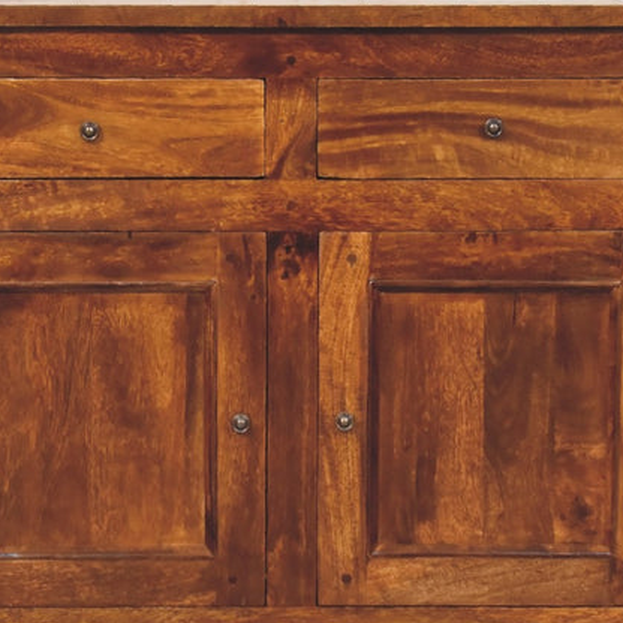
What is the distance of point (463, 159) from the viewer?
7.51 ft

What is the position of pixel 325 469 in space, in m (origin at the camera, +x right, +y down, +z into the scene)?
(0.02, 0.21, 2.34)

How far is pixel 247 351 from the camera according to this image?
91.2 inches

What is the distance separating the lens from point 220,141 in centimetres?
228

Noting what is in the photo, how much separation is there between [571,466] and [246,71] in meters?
0.69

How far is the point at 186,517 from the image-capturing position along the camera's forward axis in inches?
92.1

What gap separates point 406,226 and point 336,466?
0.34m

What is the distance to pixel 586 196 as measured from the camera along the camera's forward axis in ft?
7.55

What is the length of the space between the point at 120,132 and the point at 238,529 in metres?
0.56

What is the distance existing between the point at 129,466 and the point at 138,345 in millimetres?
166

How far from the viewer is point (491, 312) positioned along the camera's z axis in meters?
2.31

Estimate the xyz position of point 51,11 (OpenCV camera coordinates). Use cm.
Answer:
(-34, -39, 225)

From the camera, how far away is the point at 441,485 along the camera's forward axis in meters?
2.34

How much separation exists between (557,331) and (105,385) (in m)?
0.61

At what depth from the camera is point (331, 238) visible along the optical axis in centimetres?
230

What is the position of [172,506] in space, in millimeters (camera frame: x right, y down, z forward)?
(-188, 265, 2338)

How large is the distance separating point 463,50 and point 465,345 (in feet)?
1.28

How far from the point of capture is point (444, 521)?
7.70 feet
